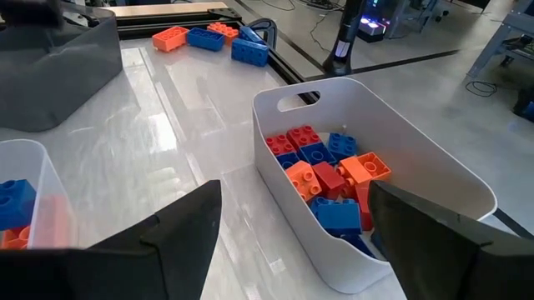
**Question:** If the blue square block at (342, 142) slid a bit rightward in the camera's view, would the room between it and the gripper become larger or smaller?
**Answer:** Larger.

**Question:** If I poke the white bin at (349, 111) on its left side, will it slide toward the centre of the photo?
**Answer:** No.

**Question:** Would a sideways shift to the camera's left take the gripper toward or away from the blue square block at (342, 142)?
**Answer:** Away from.

